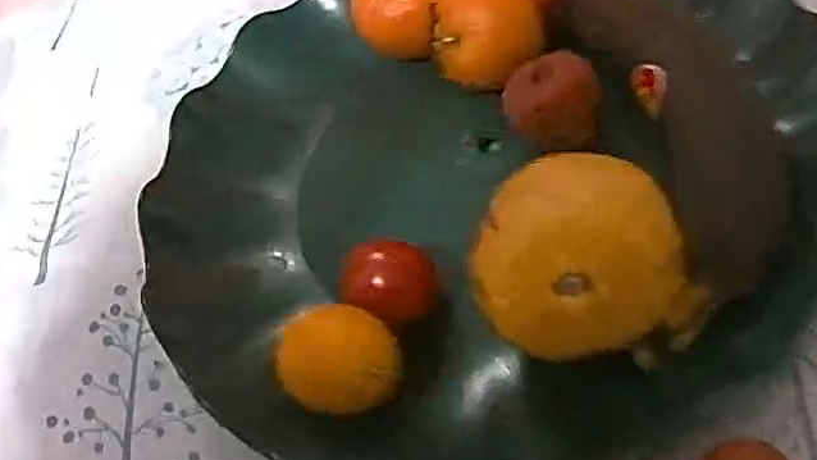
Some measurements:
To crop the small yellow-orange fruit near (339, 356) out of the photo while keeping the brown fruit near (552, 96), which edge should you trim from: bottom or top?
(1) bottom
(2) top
1
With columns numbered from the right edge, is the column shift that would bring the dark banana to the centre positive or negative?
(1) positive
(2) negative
1
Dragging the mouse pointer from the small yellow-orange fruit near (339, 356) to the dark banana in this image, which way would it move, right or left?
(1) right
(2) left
1
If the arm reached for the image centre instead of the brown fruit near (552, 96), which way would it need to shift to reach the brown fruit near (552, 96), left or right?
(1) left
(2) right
2
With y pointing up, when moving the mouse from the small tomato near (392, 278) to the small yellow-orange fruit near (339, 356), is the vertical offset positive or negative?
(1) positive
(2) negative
2
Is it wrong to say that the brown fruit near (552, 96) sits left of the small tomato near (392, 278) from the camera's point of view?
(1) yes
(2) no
1
